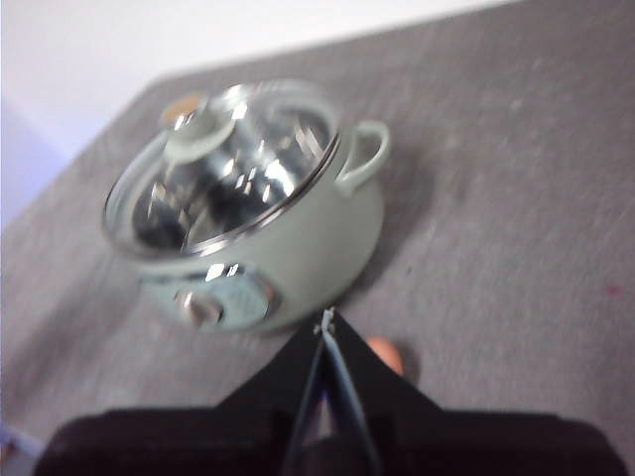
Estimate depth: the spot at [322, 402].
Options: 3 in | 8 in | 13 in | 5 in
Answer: 5 in
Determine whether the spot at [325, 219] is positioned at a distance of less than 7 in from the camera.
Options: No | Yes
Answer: No
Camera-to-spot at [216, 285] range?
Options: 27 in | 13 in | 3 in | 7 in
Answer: 13 in
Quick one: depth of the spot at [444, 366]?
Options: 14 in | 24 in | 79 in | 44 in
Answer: 14 in
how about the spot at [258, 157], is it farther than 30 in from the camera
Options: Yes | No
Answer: No
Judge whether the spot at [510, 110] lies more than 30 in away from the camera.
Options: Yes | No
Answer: No
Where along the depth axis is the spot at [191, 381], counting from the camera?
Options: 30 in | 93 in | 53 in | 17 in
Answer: 17 in
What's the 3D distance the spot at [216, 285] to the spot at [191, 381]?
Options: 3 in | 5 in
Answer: 5 in
